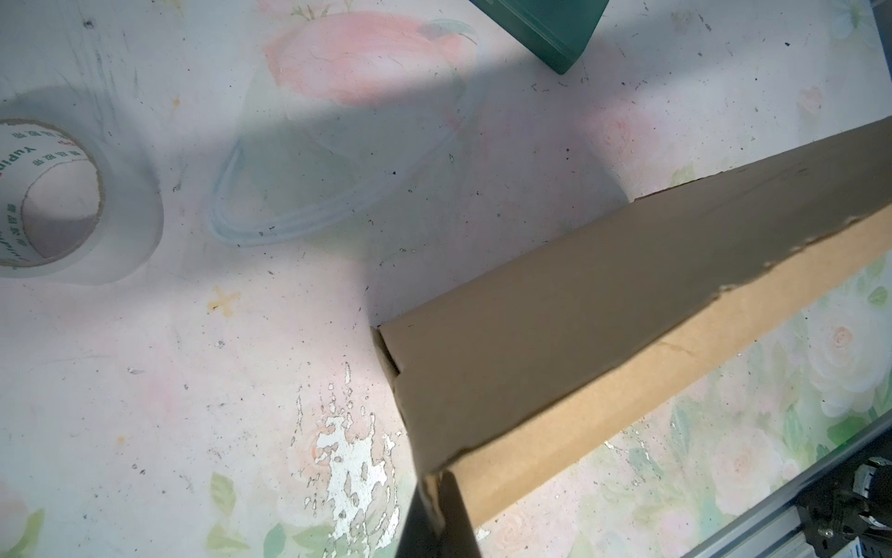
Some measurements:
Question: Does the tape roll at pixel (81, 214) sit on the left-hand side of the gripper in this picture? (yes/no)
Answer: Yes.

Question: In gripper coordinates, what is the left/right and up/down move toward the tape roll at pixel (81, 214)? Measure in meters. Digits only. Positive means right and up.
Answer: (-0.25, 0.04)

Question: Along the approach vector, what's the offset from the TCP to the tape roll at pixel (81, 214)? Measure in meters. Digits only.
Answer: 0.17

